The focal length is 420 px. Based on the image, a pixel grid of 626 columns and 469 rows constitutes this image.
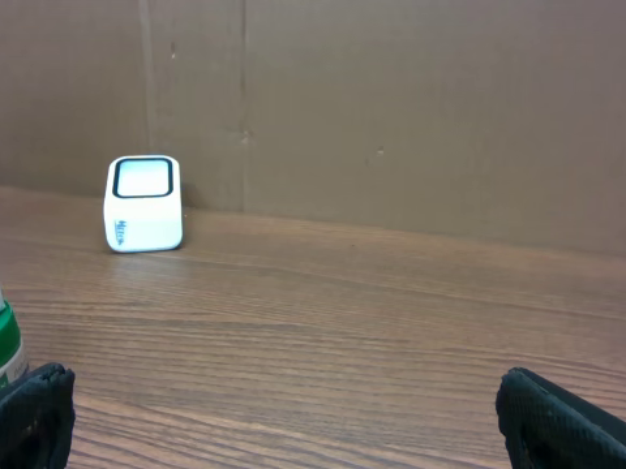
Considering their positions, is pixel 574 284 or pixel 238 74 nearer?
pixel 574 284

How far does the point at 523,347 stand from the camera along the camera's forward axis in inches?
15.92

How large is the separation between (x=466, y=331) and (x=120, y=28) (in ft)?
1.889

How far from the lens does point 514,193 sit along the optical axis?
0.588 m

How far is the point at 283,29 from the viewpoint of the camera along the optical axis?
0.537 meters

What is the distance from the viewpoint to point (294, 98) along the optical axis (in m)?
0.572

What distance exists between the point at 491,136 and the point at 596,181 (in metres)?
0.153

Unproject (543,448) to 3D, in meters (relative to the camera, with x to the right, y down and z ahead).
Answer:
(0.044, 0.041, 0.082)

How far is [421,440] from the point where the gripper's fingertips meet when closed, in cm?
24.8

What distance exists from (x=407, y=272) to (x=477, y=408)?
205mm

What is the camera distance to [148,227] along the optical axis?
1.646ft

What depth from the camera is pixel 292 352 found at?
14.67 inches

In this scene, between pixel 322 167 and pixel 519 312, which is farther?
pixel 322 167

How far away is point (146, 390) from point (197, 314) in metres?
0.100

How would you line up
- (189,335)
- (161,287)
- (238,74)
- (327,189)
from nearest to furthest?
(189,335), (161,287), (238,74), (327,189)

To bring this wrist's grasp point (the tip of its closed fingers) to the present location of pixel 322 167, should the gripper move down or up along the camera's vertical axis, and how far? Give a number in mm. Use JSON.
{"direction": "up", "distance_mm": 130}

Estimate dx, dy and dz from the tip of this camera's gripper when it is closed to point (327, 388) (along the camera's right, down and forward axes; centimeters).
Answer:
(1.6, 8.9, 24.3)

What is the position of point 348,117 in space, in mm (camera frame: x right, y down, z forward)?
(48, -158, 574)

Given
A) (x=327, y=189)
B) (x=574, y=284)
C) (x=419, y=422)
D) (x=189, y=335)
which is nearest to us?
(x=419, y=422)

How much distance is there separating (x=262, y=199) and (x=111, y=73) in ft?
0.922

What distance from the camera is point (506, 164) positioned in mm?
573

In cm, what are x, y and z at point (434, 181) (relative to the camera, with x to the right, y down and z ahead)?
(16.9, -7.4, 59.6)

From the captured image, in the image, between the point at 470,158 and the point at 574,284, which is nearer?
the point at 574,284

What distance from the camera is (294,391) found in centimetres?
33.2

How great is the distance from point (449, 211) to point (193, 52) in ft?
1.368

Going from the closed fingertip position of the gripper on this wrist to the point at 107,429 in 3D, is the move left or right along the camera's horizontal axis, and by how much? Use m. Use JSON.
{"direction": "left", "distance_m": 0.139}

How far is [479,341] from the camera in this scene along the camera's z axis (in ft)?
1.335
